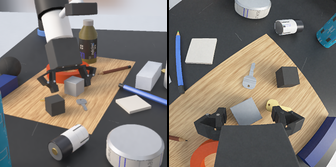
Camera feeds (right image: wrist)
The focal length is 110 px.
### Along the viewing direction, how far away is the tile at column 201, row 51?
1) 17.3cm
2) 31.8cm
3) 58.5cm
1) 17.3cm

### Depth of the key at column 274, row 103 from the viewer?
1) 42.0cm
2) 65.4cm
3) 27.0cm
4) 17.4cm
4) 17.4cm

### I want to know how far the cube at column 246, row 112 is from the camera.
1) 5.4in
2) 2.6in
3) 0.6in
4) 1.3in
1) 5.4in

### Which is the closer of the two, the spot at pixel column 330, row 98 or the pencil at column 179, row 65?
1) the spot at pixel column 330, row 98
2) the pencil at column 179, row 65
2) the pencil at column 179, row 65

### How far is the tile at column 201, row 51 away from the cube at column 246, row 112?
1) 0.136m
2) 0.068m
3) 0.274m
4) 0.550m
1) 0.136m

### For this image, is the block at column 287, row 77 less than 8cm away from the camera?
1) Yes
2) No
2) No

